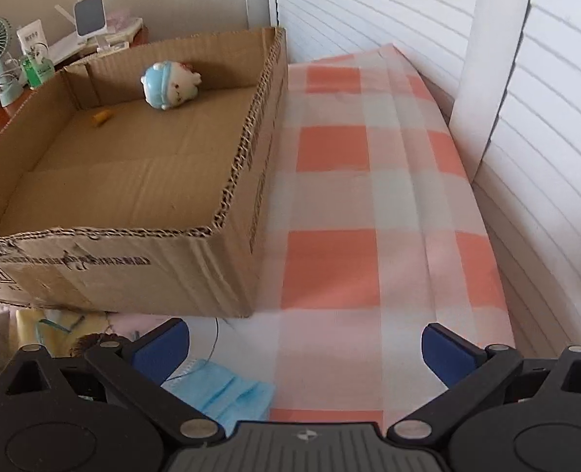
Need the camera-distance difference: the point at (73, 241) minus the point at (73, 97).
-20.2 centimeters
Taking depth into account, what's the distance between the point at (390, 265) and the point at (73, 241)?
17.0 centimeters
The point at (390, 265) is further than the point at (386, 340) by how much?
2.9 centimeters
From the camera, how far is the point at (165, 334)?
11.0 centimeters
